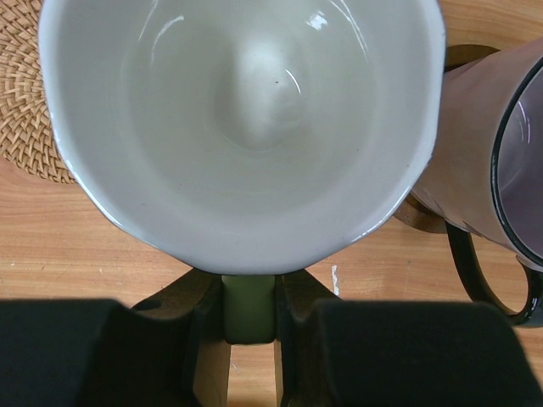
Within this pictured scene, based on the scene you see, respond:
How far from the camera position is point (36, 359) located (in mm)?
30

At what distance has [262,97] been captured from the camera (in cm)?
10.9

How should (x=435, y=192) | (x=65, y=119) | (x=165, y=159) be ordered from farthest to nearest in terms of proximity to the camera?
(x=435, y=192), (x=165, y=159), (x=65, y=119)

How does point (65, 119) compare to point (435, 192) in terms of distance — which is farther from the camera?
point (435, 192)

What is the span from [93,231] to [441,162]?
19.2 centimetres

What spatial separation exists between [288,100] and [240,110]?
0.054 ft

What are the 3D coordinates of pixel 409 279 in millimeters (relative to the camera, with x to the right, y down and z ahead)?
(94, 52, 220)

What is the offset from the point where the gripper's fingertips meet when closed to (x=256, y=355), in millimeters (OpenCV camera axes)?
(-2, 86, 76)

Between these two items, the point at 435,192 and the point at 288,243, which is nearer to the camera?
the point at 288,243

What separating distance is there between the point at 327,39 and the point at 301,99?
0.068 feet

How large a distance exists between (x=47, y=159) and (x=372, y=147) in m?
0.18

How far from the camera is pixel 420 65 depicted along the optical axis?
8.0cm

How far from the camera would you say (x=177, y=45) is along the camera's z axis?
0.309ft

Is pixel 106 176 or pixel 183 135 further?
pixel 183 135

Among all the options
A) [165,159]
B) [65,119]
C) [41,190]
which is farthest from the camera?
[41,190]

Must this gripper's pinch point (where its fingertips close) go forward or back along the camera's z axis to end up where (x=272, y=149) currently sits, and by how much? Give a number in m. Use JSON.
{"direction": "back", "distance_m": 0.034}

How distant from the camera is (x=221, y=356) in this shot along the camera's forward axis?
0.08 m

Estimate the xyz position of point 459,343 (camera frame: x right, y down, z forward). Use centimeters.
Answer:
(1.8, 1.3, 3.1)

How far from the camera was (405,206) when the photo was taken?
0.651 feet

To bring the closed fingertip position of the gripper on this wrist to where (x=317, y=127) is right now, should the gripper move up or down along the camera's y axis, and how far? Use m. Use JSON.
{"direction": "up", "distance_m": 0.044}

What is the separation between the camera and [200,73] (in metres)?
0.10

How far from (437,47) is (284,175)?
0.05m

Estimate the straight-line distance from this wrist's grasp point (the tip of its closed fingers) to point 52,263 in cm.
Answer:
13.9

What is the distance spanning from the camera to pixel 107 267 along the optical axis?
204mm

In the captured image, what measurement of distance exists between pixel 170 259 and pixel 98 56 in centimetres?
14.7

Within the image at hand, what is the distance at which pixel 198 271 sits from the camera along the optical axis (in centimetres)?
10.0

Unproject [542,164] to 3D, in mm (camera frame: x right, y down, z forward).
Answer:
(148, -20, 177)
